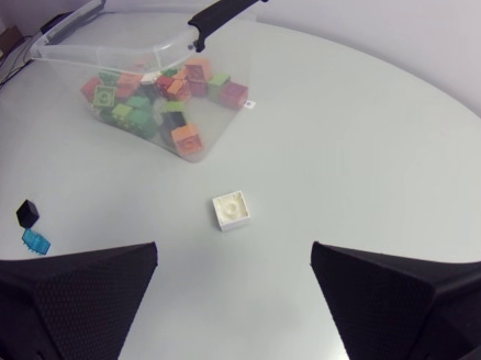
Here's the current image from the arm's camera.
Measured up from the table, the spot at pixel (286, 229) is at 0 millimeters.
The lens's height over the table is 257 millimeters.
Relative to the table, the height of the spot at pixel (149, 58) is 175 millimeters.
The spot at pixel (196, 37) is 174 millimeters above the table.
